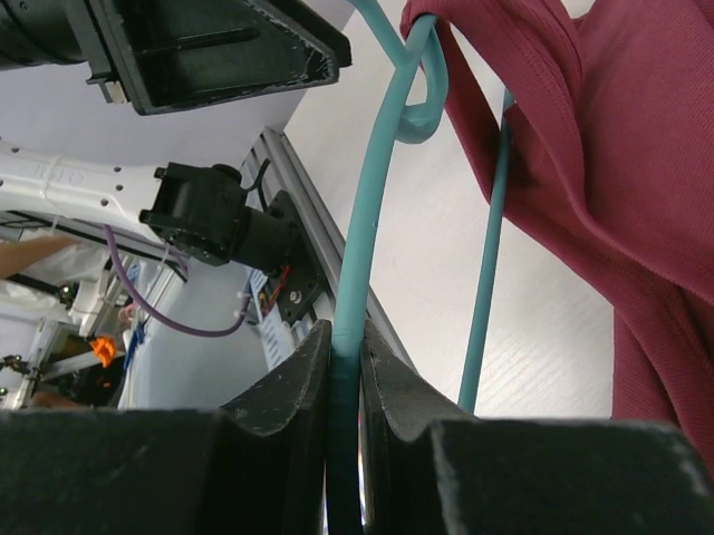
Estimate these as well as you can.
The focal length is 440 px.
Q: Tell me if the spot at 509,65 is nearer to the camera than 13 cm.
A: nope
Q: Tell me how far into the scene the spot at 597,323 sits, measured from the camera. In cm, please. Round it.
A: 22 cm
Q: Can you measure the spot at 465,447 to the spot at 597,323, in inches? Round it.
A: 9 in
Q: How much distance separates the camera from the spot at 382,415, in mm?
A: 75 mm
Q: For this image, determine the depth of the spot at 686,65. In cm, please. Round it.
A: 18 cm
